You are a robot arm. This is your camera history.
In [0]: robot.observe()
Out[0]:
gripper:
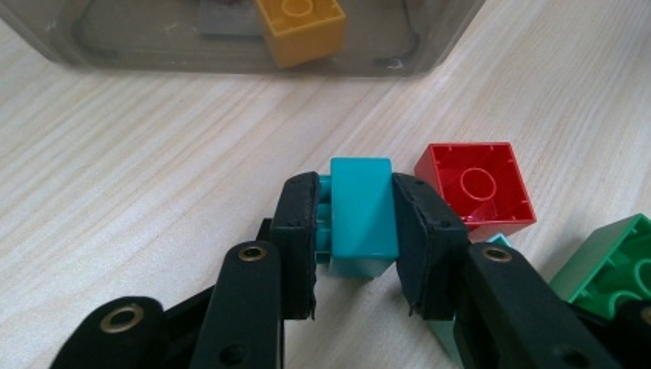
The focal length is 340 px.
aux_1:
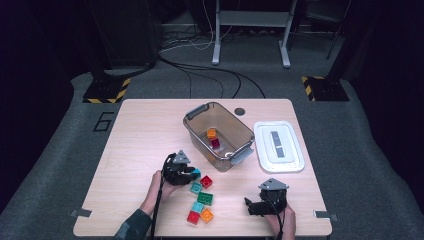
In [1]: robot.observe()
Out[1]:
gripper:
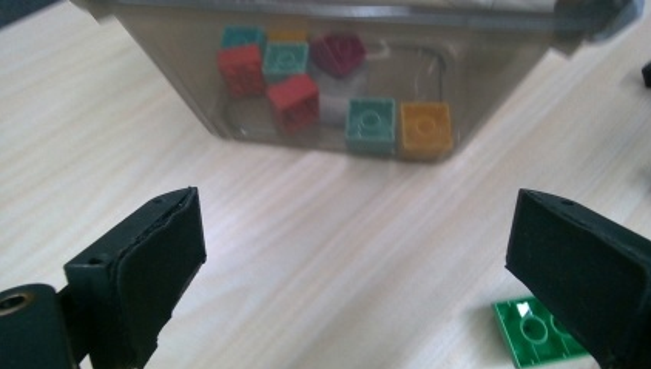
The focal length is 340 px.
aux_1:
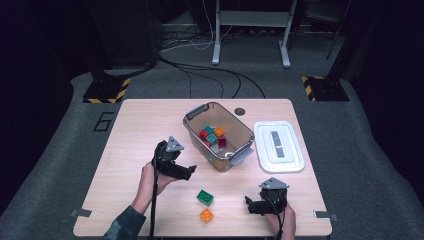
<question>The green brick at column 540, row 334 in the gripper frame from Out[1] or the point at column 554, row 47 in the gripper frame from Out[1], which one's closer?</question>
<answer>the point at column 554, row 47 in the gripper frame from Out[1]</answer>
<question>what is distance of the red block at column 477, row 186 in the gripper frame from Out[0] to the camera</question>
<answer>0.122 metres</answer>
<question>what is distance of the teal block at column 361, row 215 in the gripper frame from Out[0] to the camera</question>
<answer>0.092 metres</answer>
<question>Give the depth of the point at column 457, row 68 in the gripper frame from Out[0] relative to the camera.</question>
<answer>0.172 metres</answer>
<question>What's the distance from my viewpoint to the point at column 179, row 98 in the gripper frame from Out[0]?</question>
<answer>0.152 metres</answer>
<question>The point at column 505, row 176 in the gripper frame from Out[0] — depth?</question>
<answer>0.123 metres</answer>
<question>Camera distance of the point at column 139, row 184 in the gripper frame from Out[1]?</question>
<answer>0.241 metres</answer>
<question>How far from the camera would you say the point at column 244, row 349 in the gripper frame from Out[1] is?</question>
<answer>0.191 metres</answer>
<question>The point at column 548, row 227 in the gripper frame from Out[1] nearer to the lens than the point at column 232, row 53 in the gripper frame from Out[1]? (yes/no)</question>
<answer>yes</answer>
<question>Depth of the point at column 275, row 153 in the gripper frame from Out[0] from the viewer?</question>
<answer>0.144 metres</answer>
